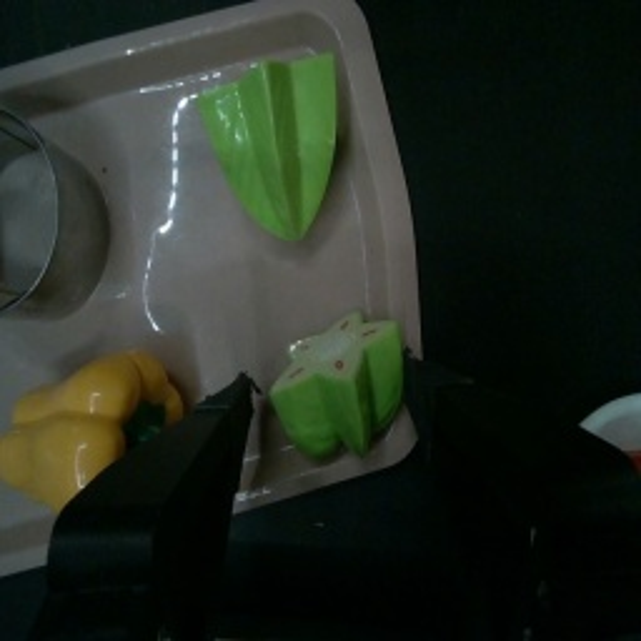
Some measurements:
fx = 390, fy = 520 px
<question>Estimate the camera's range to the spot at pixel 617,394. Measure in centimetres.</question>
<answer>~17.2 centimetres</answer>
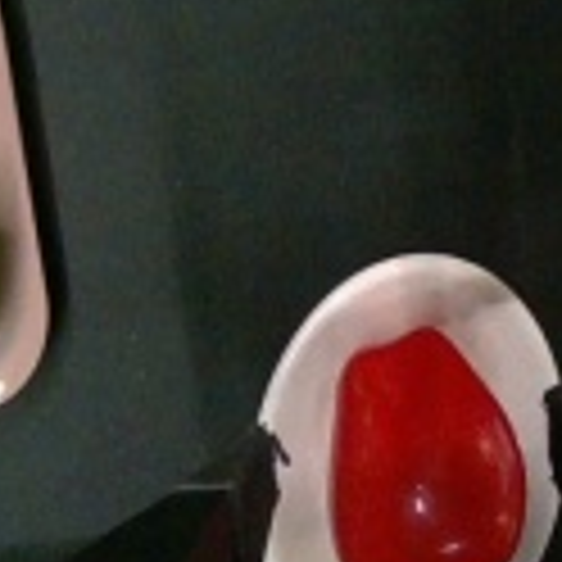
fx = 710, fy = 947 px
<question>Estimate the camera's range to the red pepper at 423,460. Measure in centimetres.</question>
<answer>~16.7 centimetres</answer>
